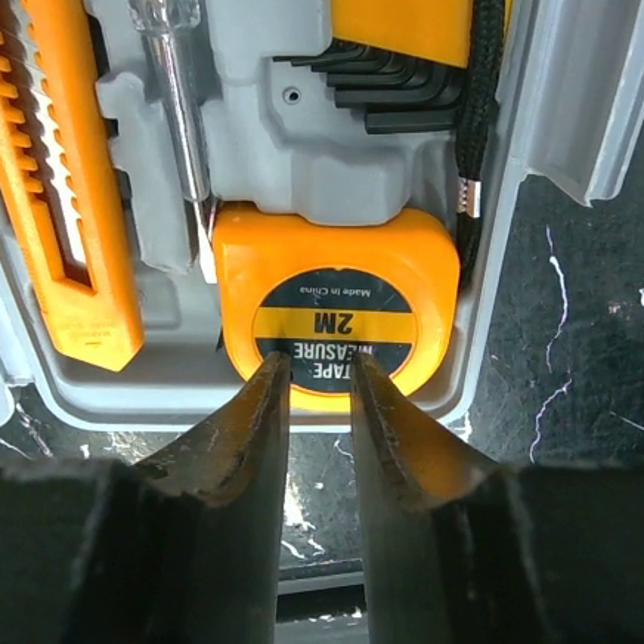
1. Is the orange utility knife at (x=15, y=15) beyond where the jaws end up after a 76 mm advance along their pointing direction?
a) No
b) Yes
a) No
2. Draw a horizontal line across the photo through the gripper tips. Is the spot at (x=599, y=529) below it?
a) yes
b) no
a) yes
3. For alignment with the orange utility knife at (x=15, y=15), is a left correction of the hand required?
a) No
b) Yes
b) Yes
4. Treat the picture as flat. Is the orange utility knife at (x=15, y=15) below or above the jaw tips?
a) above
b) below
a) above
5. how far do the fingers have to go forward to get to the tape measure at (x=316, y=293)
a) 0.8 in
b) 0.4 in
b) 0.4 in
